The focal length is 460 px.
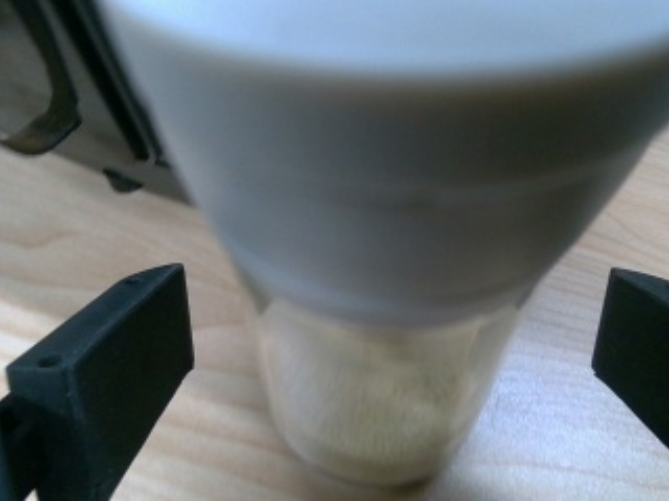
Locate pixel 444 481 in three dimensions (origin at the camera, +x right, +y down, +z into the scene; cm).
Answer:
(2.6, 5.4, 10.5)

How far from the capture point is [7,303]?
13.4cm

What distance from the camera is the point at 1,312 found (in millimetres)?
133

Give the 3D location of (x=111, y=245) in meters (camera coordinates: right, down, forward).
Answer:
(-0.070, -0.002, 0.145)

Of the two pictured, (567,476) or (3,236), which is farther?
(3,236)

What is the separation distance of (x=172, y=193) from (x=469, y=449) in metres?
0.118

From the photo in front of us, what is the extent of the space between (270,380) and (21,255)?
94mm

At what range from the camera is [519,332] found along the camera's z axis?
125 mm

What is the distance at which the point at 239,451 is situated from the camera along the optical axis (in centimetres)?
11.2

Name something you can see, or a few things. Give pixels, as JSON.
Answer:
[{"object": "white-lidded jar", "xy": [400, 259]}]

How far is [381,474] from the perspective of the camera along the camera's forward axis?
105 millimetres

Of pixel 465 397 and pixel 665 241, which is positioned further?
pixel 665 241

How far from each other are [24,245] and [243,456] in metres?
0.098

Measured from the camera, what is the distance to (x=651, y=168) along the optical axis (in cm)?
16.0

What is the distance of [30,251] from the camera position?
0.144 m

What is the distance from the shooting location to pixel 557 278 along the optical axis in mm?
135

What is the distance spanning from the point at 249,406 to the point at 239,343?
0.64 inches
